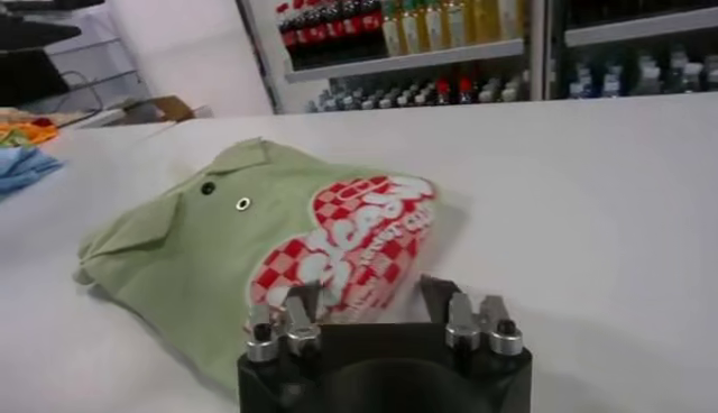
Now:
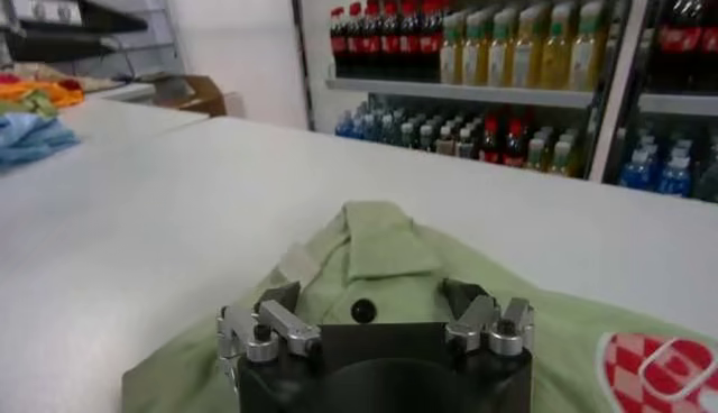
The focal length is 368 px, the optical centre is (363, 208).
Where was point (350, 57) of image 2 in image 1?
[302, 49]
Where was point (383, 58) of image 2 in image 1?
[332, 44]
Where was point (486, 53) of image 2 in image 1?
[424, 20]
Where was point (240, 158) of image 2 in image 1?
[207, 146]
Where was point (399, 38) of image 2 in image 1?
[343, 22]
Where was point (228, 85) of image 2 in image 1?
[196, 101]
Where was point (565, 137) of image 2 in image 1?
[511, 84]
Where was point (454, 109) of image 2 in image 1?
[409, 80]
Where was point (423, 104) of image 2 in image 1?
[380, 81]
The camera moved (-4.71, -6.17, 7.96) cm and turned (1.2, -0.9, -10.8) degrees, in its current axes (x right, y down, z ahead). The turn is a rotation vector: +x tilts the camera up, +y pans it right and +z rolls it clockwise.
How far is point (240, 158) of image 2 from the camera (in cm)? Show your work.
Same point in image 1: (207, 146)
Lens distortion: small
Corrected for the turn = (207, 146) rotated by (-1.2, 0.9, 10.8) degrees = (228, 127)
Shift in y = 127 − 158 = -31 px
Pixels from centre = 127 − 208 = -81 px
Depth = (focal length × move down − pixels from centre × move ahead) / shift = (368 × (-6.17) − (-81) × 7.96) / (-31) = (-2270.56 − (-644.76)) / (-31) = -1625.8 / (-31) = 52.4 cm
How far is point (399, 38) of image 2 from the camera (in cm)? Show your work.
Same point in image 1: (343, 22)
Lens distortion: small
Corrected for the turn = (343, 22) rotated by (-1.2, 0.9, 10.8) degrees = (383, 32)
Shift in x = 383 − 399 = -16 px
Pixels from centre = 383 − 363 = 20 px
Depth = (focal length × move right − pixels from centre × move ahead) / shift = (368 × (-4.71) − 20 × 7.96) / (-16) = (-1733.28 − 159.2) / (-16) = -1892.48 / (-16) = 118.3 cm
